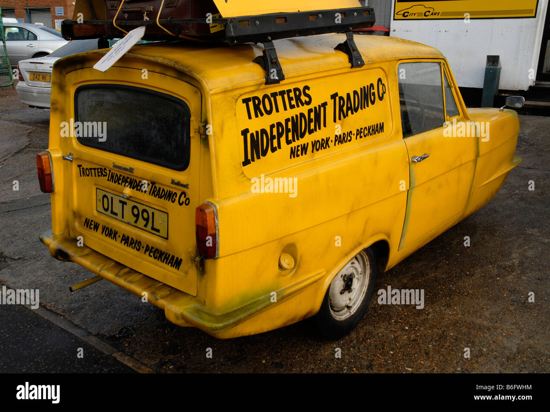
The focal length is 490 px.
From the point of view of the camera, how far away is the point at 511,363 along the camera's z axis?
10.3 feet

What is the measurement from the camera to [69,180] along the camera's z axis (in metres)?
3.33

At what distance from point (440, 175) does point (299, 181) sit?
155 centimetres

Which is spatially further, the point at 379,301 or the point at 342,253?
the point at 379,301

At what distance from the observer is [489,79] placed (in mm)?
9953

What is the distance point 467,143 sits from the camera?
405 cm

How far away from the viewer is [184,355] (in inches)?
128

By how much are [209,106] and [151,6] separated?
0.83 metres

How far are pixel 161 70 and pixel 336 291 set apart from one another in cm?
179

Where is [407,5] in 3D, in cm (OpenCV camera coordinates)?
(302, -457, 1107)

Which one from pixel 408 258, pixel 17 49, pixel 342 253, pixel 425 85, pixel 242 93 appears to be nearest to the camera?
pixel 242 93

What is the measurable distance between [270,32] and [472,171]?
2.41 meters

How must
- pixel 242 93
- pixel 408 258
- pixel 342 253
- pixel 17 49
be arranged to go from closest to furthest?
pixel 242 93
pixel 342 253
pixel 408 258
pixel 17 49

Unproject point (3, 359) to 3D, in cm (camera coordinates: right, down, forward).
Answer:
(-178, 101, 318)

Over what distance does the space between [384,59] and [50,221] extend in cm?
393

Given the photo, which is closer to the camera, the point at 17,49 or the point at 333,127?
the point at 333,127

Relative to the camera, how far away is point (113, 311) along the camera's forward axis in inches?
148

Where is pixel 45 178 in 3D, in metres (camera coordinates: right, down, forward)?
(-1.56, -0.19, 3.30)

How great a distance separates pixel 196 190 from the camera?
8.35 ft

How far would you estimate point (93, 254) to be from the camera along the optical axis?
3219mm

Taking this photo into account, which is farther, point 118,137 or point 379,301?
point 379,301

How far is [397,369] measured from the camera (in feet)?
10.2
